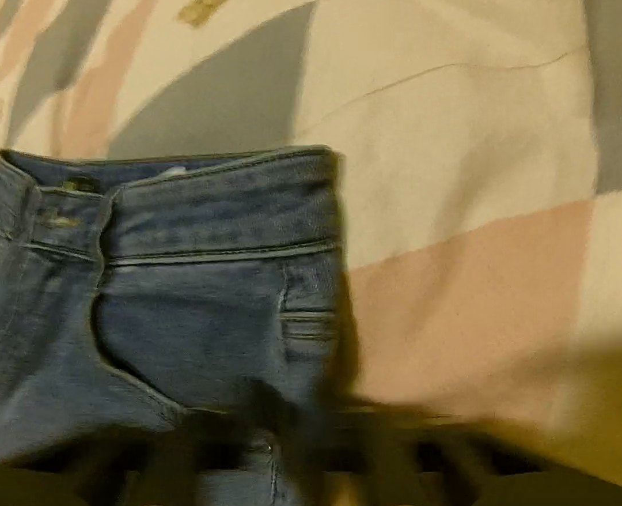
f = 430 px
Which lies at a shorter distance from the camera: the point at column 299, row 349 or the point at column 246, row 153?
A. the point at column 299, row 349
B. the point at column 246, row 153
A
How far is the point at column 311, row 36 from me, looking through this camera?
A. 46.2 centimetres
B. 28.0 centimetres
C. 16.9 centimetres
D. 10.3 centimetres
C
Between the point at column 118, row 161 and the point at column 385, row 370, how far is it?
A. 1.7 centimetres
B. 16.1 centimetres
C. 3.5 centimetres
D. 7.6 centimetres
B
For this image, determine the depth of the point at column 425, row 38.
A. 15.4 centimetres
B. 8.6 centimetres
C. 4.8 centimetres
A
